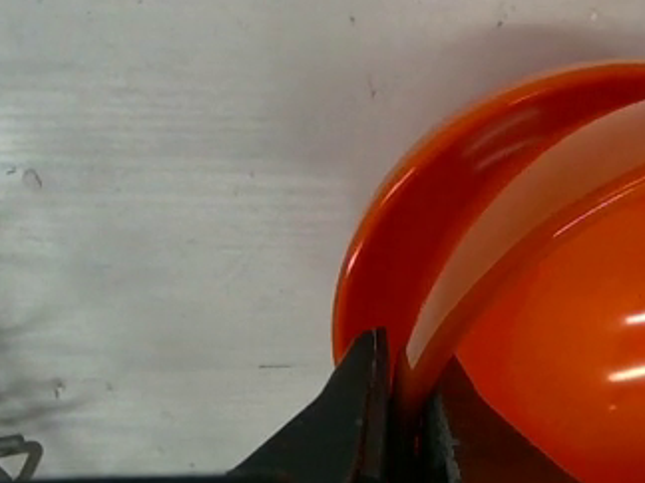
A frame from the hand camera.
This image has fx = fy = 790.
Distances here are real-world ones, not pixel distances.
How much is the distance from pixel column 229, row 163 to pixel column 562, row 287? 0.087 m.
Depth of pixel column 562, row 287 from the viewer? 0.170 m.
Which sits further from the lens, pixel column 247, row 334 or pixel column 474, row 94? Pixel column 247, row 334.
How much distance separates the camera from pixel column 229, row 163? 0.200 m.
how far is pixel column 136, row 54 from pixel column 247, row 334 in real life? 0.082 m.
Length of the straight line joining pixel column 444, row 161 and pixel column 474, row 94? 0.030 m.
